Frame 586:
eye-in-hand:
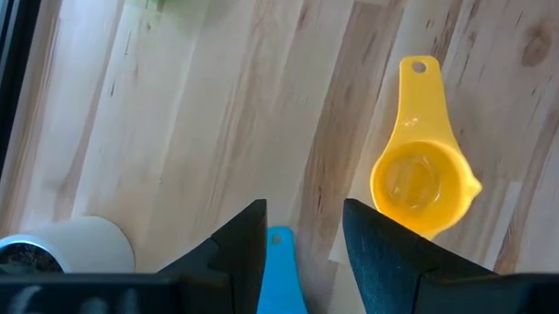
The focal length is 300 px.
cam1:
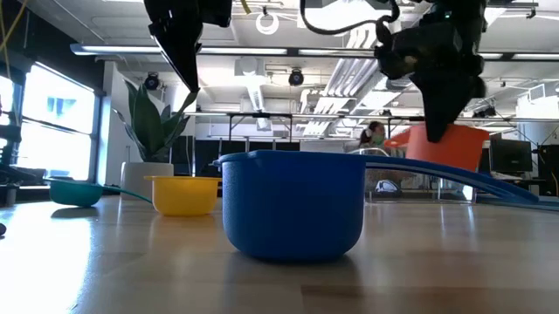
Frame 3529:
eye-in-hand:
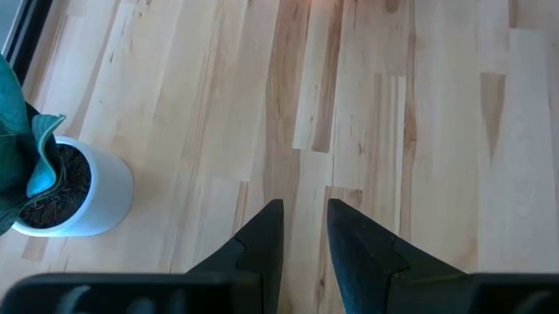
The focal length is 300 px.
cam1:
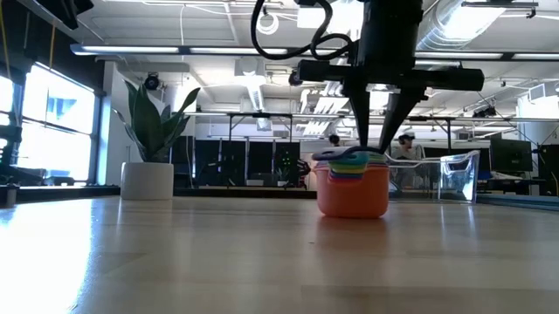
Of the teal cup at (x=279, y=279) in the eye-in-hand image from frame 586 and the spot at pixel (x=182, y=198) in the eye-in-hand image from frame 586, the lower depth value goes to the teal cup at (x=279, y=279) in the eye-in-hand image from frame 586.
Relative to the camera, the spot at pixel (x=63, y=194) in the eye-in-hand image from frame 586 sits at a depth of 31.5 cm.
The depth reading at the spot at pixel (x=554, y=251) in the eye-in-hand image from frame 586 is 23.8 cm.
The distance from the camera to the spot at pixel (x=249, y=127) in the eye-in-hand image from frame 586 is 28.2 cm.
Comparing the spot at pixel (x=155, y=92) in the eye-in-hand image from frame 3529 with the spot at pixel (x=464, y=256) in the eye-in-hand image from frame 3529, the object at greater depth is the spot at pixel (x=155, y=92) in the eye-in-hand image from frame 3529.
